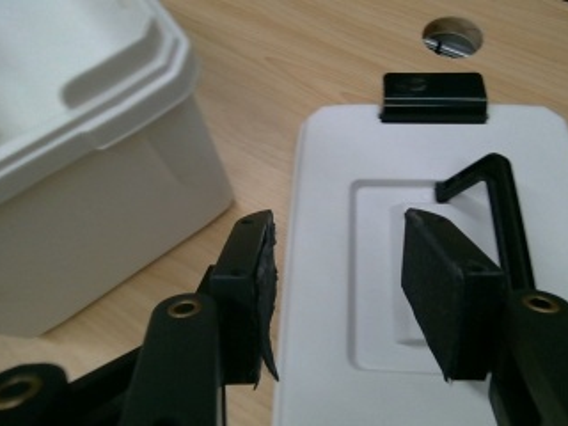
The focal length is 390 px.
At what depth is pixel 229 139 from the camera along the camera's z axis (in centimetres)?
29.4

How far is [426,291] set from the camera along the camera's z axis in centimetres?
8.5

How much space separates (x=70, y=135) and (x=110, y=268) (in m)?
0.112

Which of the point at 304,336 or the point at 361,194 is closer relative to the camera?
the point at 304,336

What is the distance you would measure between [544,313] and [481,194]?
7.05 inches

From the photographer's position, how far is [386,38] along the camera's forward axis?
1.046 ft

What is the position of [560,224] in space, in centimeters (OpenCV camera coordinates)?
(16.4, 0.7, 21.8)

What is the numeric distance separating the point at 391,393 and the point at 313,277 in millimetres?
75

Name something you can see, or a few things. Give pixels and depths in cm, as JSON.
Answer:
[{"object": "black latch", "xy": [433, 98], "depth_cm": 24.7}, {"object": "black handle", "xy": [494, 189], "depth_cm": 17.7}, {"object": "box wall", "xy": [66, 178], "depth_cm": 15.9}]

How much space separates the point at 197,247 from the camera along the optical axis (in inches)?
10.19

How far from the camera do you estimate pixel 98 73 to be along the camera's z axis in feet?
0.445

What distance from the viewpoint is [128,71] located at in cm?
14.2

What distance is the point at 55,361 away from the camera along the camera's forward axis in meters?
0.238

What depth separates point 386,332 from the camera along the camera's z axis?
213mm

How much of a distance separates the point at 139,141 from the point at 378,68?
8.41 inches

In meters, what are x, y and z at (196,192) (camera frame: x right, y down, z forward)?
(-0.050, -0.012, 0.224)

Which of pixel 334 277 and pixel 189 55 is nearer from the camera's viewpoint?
pixel 189 55

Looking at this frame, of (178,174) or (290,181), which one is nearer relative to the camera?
(178,174)
